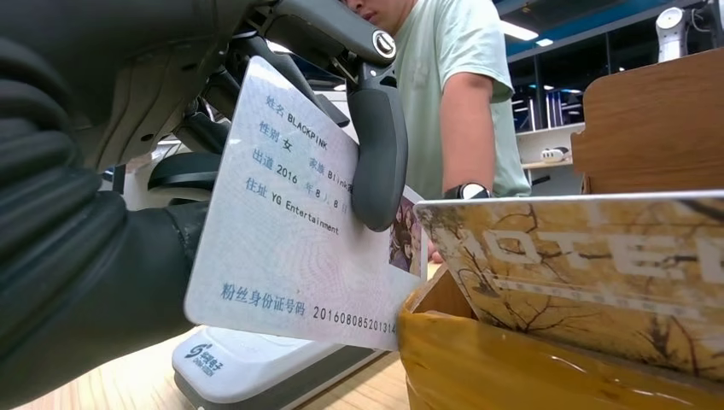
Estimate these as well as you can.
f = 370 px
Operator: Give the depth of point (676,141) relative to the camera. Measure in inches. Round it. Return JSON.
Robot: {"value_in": 6}
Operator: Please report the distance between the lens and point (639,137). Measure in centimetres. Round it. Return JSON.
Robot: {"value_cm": 16}
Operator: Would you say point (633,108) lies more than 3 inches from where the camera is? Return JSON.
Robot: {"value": true}
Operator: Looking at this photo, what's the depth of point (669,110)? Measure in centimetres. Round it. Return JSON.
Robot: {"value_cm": 15}
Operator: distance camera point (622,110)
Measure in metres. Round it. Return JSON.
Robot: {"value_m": 0.16}
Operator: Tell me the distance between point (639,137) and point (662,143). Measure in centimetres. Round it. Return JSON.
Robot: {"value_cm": 1}
